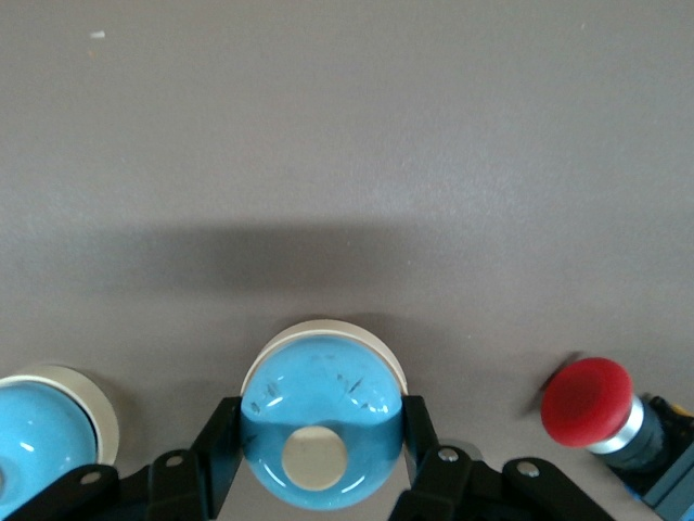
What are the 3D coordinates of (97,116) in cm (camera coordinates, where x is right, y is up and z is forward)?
(-10.8, 6.2, 17.8)

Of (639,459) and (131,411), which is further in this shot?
(131,411)

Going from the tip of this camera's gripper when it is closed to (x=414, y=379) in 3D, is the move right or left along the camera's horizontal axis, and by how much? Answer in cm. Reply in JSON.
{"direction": "right", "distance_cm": 3.9}

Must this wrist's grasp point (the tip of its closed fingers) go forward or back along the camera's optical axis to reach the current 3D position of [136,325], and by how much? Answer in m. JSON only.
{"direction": "forward", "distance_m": 0.021}

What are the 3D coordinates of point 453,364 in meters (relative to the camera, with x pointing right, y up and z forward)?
(0.045, -0.044, 0.180)

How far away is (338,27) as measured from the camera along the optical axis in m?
0.172

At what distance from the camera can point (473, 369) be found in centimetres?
18.0

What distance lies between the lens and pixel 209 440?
0.125m

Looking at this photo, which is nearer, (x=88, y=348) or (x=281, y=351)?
(x=281, y=351)

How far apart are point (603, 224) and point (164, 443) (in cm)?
21.4

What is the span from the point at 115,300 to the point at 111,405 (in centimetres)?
4.8

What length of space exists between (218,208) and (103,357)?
85 mm

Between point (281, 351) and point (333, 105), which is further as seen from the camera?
point (333, 105)

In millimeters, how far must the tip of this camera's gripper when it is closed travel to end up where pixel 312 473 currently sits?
37

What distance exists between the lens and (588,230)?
174 millimetres

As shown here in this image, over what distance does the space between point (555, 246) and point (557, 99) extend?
60mm

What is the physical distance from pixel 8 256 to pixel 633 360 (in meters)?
0.277

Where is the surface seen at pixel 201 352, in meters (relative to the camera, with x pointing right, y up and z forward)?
(-0.065, -0.040, 0.185)

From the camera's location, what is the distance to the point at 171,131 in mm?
178

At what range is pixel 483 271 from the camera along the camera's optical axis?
0.177 m

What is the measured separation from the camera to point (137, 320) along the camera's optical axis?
0.185m

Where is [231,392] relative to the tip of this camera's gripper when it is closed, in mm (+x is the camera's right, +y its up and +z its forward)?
(-41, 2, 22)

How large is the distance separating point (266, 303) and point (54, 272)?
3.77 inches

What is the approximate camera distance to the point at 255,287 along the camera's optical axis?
0.595ft

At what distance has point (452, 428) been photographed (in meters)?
0.183
